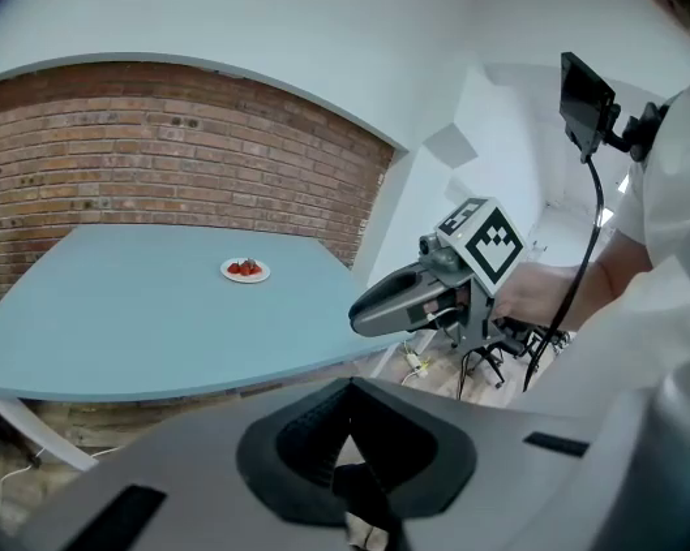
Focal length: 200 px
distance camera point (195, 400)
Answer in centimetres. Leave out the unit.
71.9
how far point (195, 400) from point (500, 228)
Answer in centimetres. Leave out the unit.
122.9
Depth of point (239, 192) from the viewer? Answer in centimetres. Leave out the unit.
79.2
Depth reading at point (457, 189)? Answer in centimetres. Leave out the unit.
133.2
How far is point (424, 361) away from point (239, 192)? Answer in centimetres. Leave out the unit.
189.7
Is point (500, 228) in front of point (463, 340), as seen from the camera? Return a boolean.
True
